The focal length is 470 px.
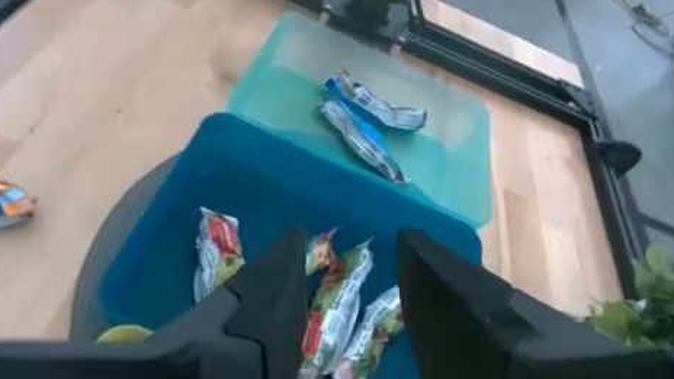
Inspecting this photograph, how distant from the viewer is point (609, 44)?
333.5 centimetres

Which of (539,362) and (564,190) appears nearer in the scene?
(539,362)

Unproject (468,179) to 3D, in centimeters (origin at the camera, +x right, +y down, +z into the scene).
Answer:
(13.3, -1.1, 48.9)

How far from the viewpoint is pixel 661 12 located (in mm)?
4005

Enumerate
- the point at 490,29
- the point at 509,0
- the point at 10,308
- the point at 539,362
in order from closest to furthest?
the point at 539,362 → the point at 10,308 → the point at 490,29 → the point at 509,0

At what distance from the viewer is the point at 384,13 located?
632 millimetres

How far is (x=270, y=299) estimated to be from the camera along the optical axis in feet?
0.230

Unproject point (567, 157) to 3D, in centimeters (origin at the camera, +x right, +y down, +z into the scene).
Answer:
(31.8, -4.5, 66.8)

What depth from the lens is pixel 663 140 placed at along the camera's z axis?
280.0 centimetres

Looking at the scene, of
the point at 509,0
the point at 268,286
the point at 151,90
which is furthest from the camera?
the point at 509,0

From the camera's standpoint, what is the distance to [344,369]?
1.102 ft

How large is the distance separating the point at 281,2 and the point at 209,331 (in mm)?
633

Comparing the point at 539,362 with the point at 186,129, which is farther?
the point at 186,129

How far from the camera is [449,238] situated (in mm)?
427

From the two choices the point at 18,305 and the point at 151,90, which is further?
the point at 151,90

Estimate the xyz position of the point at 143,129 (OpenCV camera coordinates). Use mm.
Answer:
(-181, -56, 424)

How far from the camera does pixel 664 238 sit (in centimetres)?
223.2

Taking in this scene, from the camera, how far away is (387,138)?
54.5 centimetres

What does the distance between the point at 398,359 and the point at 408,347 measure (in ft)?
0.049

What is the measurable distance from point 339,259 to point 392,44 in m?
0.366

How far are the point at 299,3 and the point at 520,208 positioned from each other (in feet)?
1.284

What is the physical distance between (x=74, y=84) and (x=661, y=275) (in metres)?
0.548

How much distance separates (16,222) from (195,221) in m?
0.132
